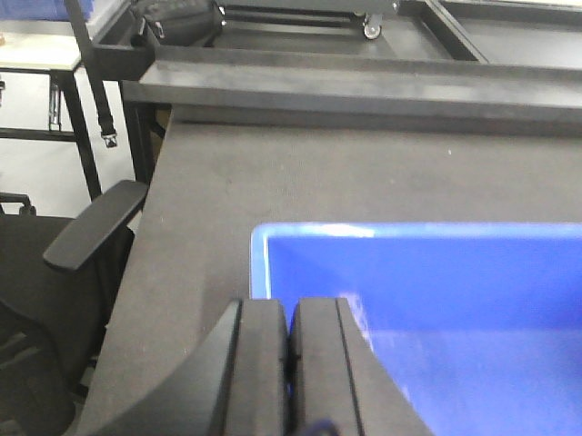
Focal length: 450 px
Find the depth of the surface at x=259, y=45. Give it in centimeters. 138.3 centimeters
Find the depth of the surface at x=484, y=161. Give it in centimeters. 90.2 centimeters
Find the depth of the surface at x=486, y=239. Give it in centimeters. 43.6 centimeters
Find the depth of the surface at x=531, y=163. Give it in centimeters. 90.3 centimeters
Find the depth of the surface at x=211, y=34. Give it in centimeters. 136.5 centimeters
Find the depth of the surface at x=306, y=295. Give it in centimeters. 47.2 centimeters
